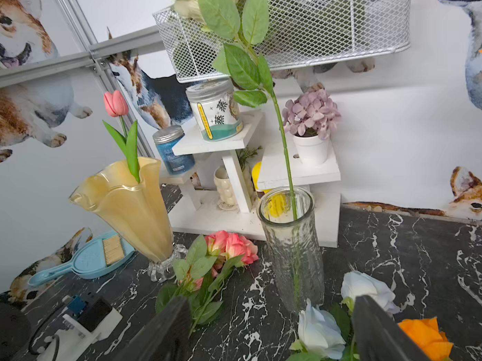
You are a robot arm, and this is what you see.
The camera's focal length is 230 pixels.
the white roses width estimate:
6.9 cm
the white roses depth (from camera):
29.9 cm
